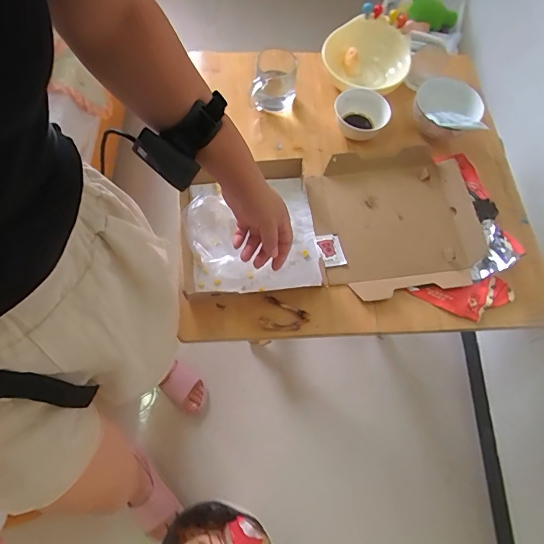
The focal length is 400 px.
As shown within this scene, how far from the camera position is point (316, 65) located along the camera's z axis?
35.46 inches

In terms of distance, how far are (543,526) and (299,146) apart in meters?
1.094

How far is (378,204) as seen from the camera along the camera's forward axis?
775 millimetres

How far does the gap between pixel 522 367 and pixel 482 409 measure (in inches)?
6.65

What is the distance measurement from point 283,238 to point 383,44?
625 millimetres

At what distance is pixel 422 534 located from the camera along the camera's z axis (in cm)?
111.8

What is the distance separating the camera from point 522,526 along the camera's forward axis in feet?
3.356

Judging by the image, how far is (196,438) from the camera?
125.2 cm

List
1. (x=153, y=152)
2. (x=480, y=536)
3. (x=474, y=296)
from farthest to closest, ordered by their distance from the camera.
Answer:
(x=480, y=536), (x=474, y=296), (x=153, y=152)

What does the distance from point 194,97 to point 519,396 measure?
3.643 feet

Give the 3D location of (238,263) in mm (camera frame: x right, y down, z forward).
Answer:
(-60, -16, 707)

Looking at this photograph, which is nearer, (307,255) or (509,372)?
(307,255)

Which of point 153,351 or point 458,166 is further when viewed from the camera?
point 458,166

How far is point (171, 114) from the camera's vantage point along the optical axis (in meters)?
0.400

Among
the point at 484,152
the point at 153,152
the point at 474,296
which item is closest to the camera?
the point at 153,152

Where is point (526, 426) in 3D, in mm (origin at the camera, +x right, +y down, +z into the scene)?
(662, 400, 1042)

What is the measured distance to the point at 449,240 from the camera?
2.466 ft

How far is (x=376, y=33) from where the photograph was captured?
0.889 m

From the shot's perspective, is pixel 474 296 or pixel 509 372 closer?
pixel 474 296

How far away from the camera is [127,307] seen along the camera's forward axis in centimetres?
44.7

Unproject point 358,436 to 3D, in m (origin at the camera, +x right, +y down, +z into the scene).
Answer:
(0.251, 0.477, 1.161)

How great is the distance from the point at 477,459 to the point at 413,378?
260mm

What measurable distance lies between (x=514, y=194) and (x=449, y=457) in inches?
29.45
